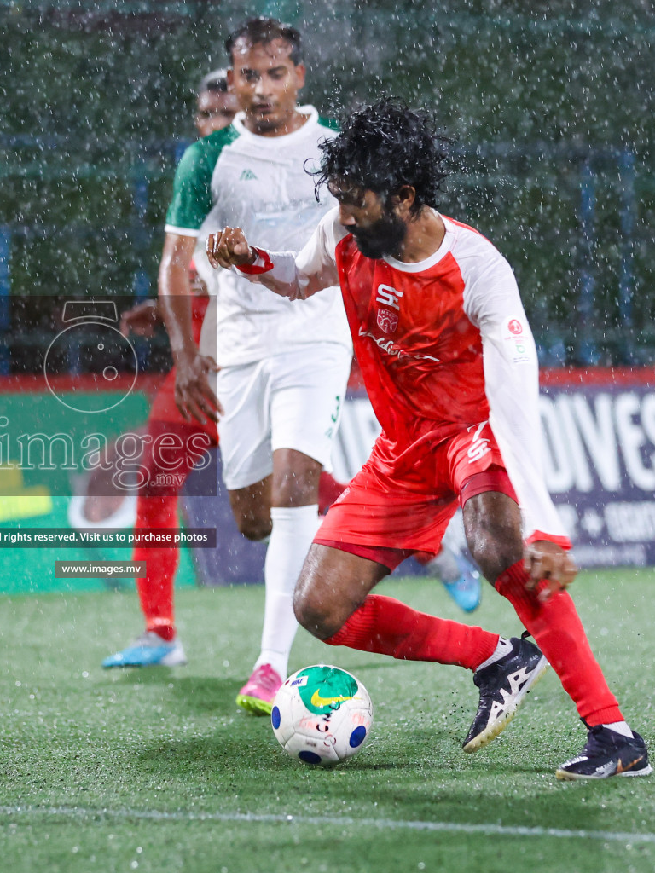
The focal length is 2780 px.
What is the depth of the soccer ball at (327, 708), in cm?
753.9
